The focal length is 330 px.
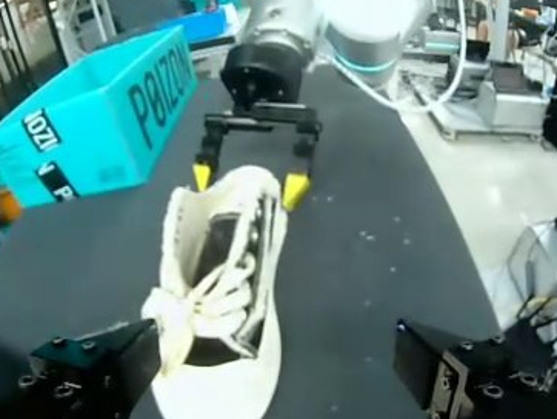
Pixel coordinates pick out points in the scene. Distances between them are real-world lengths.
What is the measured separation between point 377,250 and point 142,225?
0.902 ft

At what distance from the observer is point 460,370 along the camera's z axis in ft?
0.217

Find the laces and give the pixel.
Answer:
(177, 311)

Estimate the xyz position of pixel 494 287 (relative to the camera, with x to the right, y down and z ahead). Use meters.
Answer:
(0.722, 0.257, 0.893)

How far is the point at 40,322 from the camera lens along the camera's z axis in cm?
28.0

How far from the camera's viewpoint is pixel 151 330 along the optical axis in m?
0.096

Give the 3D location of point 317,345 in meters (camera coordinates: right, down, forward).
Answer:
(0.032, 0.109, 0.244)

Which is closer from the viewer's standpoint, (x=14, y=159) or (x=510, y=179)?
(x=14, y=159)

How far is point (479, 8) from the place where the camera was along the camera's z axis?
8.153ft

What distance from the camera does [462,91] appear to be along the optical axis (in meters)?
1.992

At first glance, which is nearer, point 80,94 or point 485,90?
point 80,94

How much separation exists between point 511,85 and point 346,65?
178.6 centimetres

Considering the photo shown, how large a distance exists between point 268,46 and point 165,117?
0.967ft

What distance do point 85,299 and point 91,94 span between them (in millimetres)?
246

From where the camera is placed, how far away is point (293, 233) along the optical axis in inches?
13.34

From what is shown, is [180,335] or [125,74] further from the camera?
[125,74]

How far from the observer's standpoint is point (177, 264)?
21.7 centimetres

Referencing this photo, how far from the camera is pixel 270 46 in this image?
0.996 feet
